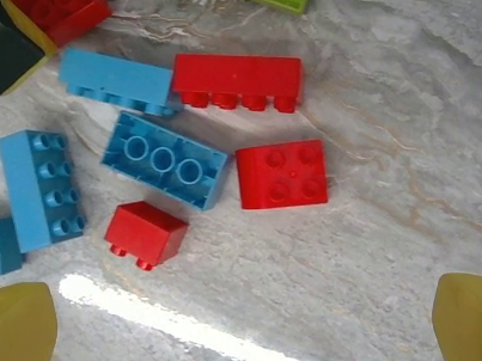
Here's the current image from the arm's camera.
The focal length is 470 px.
<question>The arm nudges the flat light-blue brick at (117, 79) directly toward the square red four-stud brick at (281, 173). In which image direction does the flat light-blue brick at (117, 79) move, right or left?</question>
<answer>right</answer>
<question>If a robot mixed up left and right and fetched what it thought was the right one of the square red four-stud brick at (281, 173) and the flat light-blue brick at (117, 79) in this image, which would it bring, the flat light-blue brick at (117, 79) or the square red four-stud brick at (281, 173)?</question>
<answer>the flat light-blue brick</answer>
<question>In top-left-origin pixel coordinates, is the y of the small red block at (145, 233) minus the y of the square red four-stud brick at (281, 173) positive or negative?</question>
<answer>positive</answer>
<question>After applying np.flipud to the image, which would appear higher, the flat light-blue brick at (117, 79) or the small red block at (145, 233)?</question>
<answer>the small red block</answer>
